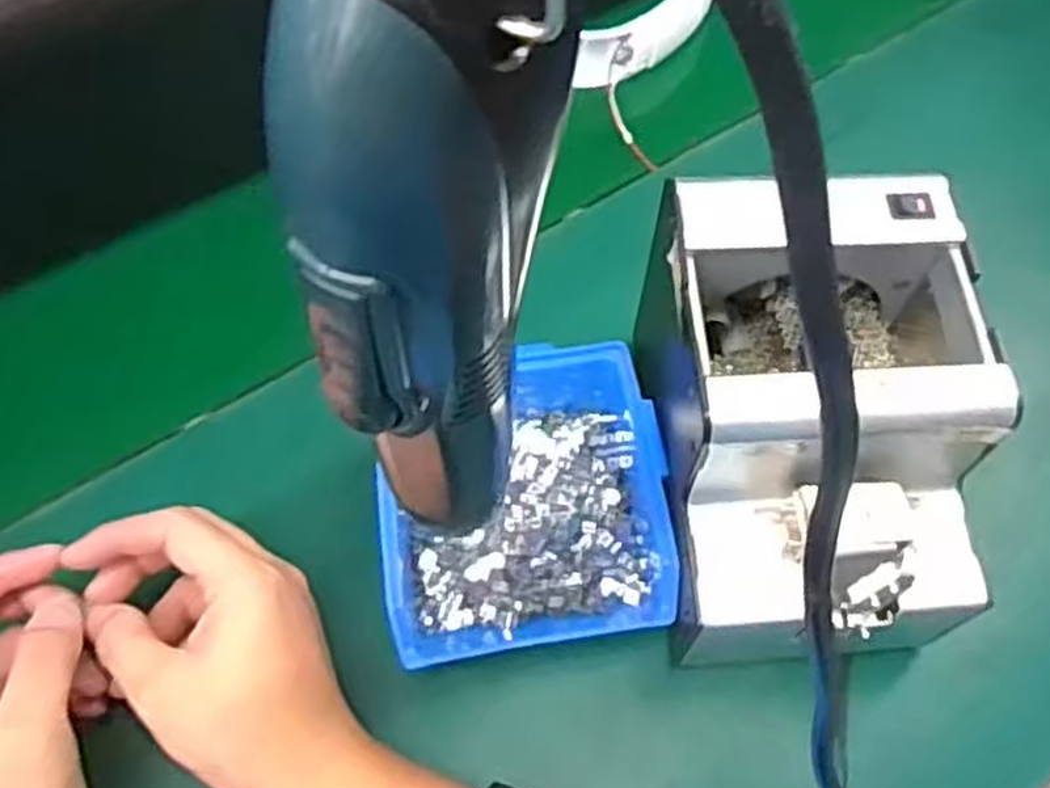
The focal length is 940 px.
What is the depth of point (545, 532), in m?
0.413
